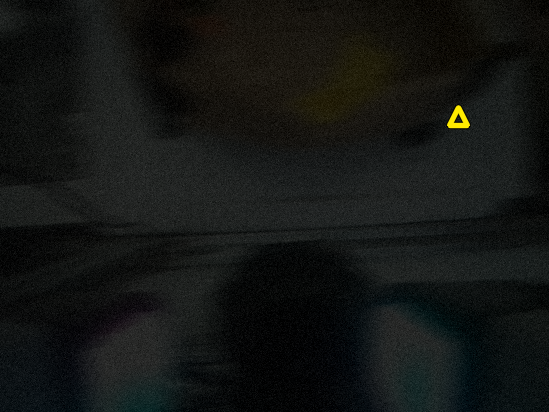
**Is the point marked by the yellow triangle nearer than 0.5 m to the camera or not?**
Yes

